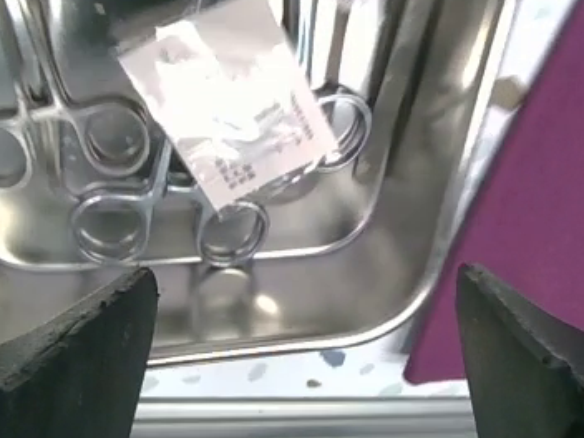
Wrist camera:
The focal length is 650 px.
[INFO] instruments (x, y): (50, 136)
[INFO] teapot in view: No
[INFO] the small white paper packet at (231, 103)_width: 0.048 m
